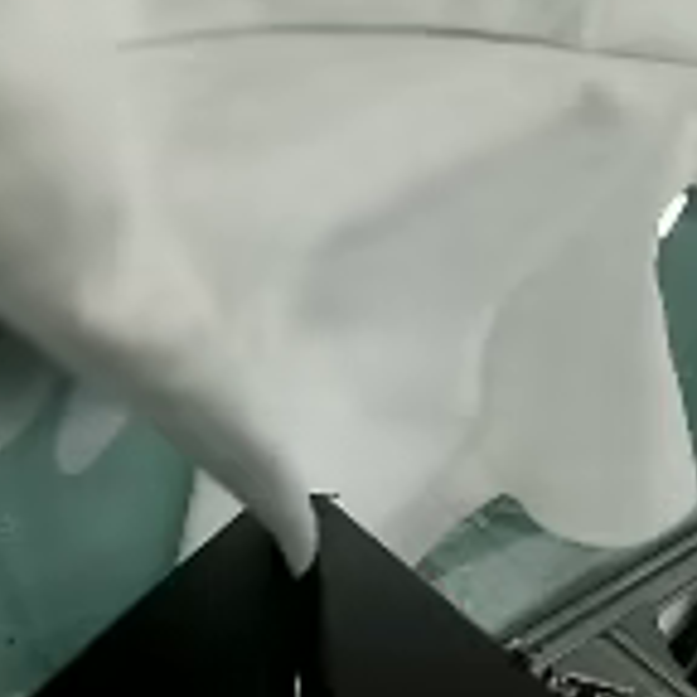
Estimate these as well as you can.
How far apart, point to point, are pixel (646, 646) and pixel (467, 578)?
A: 12.3 inches
B: 6.4 inches
B: 6.4 inches
Distance of pixel (152, 549) from the lens?
A: 8.0 inches
B: 5.5 inches
A: 8.0 inches
How far apart, point to point, are pixel (462, 554) and pixel (152, 549)?
A: 5.2 inches
B: 9.5 inches
A: 5.2 inches
How far does pixel (215, 50) lie from the point of view of this shot?
A: 3.5 inches
B: 1.2 inches
C: 5.9 inches
D: 2.0 inches
C: 5.9 inches
In this image, is pixel (152, 530) over 6 inches away from the camera?
A: No
B: Yes
B: Yes
Now determine: pixel (462, 554) or pixel (646, 646), which is farther from the camera?
A: pixel (646, 646)
B: pixel (462, 554)
A: pixel (646, 646)
Depth estimate for pixel (467, 578), please.
A: 13.0 inches
B: 7.4 inches
A: 13.0 inches
Checking: how far is pixel (171, 500) from my camera right now?
A: 11.5 inches
B: 5.4 inches
C: 7.9 inches
D: 3.7 inches
C: 7.9 inches
